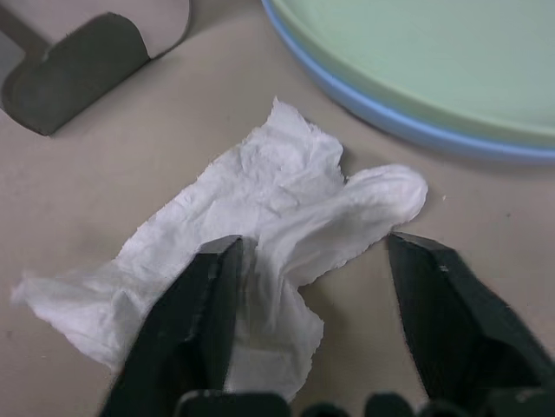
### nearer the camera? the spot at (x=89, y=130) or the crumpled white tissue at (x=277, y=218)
the crumpled white tissue at (x=277, y=218)

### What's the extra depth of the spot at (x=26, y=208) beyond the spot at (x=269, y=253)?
2.7 cm

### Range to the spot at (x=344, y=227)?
10.2 cm

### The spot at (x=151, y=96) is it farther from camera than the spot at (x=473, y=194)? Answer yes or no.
yes

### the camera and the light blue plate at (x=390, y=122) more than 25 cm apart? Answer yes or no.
no

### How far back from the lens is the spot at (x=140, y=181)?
12.8 cm

